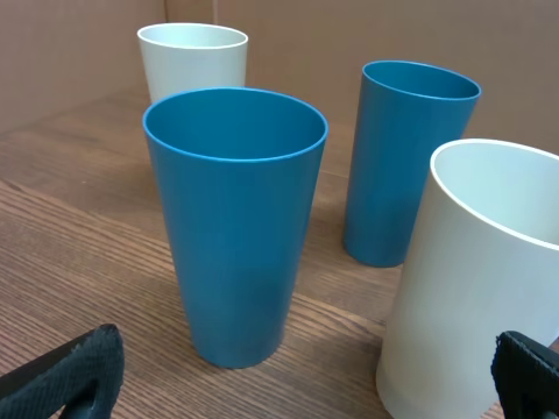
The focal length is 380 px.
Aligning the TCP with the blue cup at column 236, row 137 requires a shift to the left.
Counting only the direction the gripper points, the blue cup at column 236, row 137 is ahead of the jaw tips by 6.4 inches.
